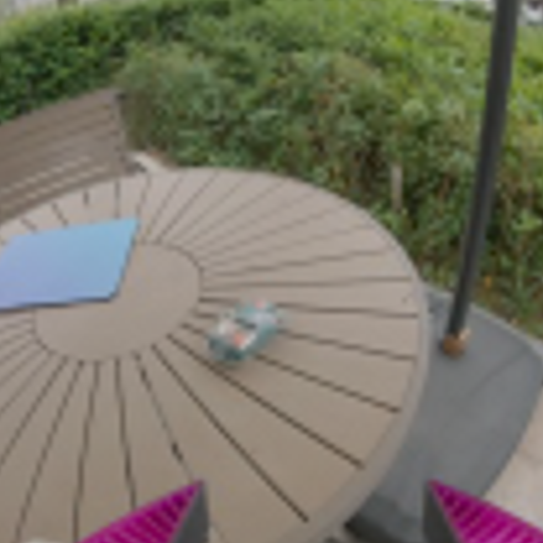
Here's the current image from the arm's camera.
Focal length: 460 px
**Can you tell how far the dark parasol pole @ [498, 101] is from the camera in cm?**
80.5 cm

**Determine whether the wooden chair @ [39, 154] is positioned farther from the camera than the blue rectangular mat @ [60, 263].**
yes

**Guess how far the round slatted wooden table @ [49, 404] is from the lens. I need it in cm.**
45.3 cm

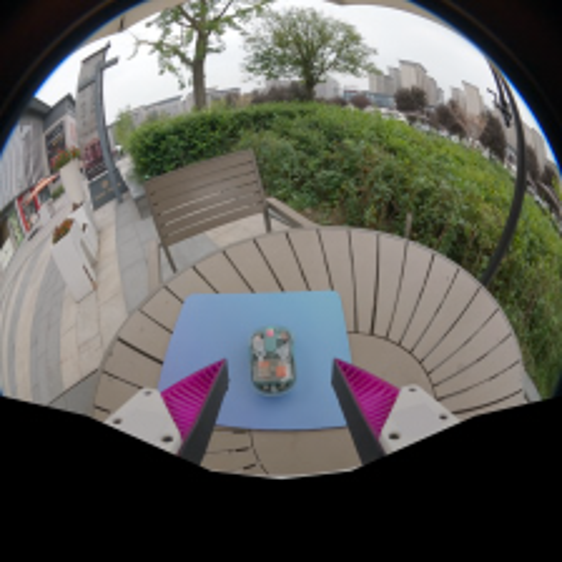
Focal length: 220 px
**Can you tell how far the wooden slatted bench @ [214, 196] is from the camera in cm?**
83.1 cm

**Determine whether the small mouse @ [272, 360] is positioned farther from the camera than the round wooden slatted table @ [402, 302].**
no

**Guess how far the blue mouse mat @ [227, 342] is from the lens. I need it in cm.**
30.0 cm

